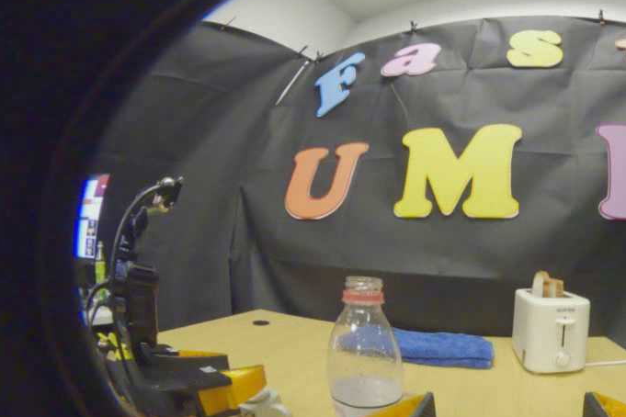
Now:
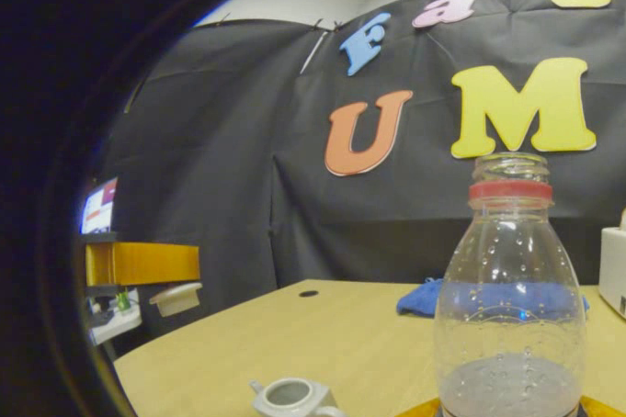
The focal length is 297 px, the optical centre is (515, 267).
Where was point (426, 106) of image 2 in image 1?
[378, 161]
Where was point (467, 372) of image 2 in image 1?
[347, 389]
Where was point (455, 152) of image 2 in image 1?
[397, 211]
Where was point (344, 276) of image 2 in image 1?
[291, 311]
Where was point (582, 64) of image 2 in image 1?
[517, 132]
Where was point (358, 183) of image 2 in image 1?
[311, 228]
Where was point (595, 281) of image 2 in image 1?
[508, 334]
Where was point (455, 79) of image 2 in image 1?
[405, 139]
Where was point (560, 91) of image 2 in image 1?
[493, 159]
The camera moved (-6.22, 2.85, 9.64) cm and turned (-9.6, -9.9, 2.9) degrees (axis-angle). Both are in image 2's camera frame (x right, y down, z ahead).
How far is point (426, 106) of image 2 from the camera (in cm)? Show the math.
Match in image 1: (378, 161)
Lens distortion: too large to triangulate
Depth ≈ 67.8 cm
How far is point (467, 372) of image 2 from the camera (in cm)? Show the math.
Match in image 1: (347, 389)
Lens distortion: too large to triangulate
Depth ≈ 9.3 cm
